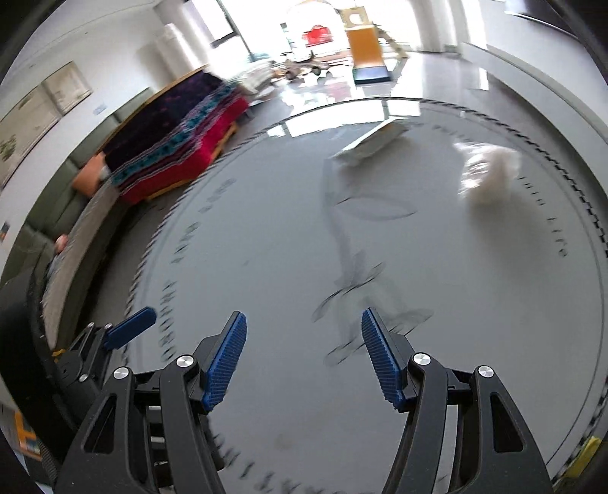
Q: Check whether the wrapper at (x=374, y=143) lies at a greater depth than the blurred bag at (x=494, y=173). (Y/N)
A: Y.
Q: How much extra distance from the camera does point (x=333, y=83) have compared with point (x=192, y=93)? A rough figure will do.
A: 635 mm.
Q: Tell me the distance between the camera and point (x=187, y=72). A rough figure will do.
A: 2169 mm.
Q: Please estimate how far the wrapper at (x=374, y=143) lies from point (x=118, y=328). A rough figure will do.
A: 353 mm.
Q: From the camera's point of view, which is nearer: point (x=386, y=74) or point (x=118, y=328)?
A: Point (x=118, y=328).
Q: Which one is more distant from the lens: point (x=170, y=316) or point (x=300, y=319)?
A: Point (x=170, y=316).
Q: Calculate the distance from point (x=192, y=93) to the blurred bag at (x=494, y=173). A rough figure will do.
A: 1619 mm.
